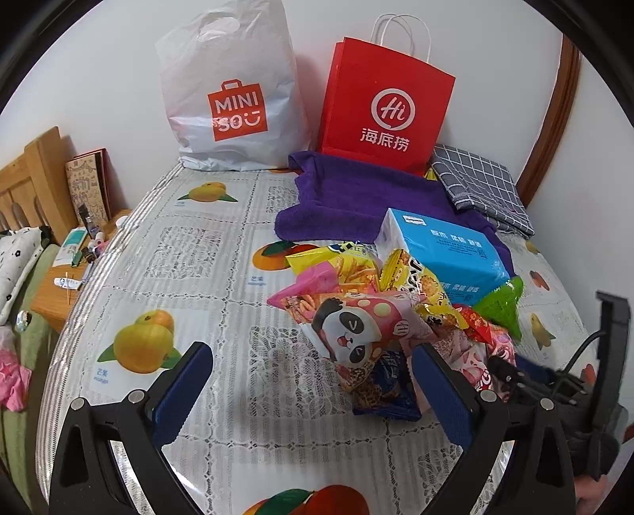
<question>From this vantage point, how far off is the snacks at (x=368, y=312)?</question>
<answer>Approximately 13.5cm</answer>
<question>Checking: how far is the panda packet at (x=352, y=337) from my camera right now?</question>
<answer>Approximately 13.5cm</answer>
<question>Which is farther from the spot the photo was taken from, the table at (x=190, y=253) or the folded checked cloth at (x=481, y=185)?</question>
<answer>The folded checked cloth</answer>
<question>Range to the white shopping bag at (x=232, y=99)?</question>
<answer>Approximately 29.4cm</answer>
